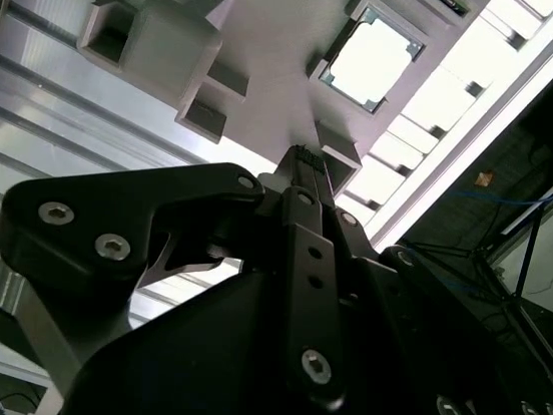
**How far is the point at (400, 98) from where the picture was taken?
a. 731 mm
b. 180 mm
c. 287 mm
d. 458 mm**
c.

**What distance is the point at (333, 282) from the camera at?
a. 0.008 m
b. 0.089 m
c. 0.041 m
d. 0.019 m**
b.

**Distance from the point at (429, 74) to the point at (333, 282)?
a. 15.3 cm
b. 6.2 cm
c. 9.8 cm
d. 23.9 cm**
d.

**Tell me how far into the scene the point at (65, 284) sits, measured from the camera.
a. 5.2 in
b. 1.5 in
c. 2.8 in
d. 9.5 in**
c.

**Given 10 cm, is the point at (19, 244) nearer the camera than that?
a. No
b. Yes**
b.

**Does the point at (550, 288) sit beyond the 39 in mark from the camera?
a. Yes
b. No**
a.

